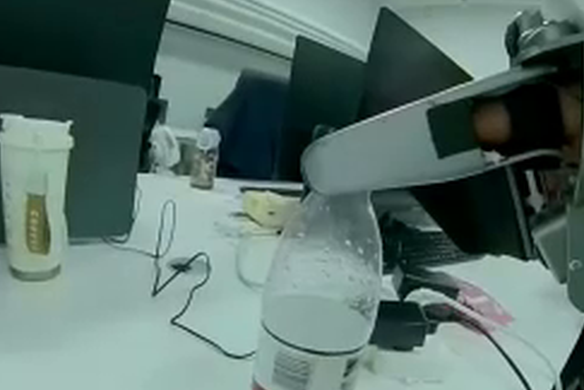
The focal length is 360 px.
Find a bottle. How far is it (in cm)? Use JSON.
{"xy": [323, 306], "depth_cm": 17.9}
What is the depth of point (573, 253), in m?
0.125
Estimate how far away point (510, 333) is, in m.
0.542
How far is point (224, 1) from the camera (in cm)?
275.4
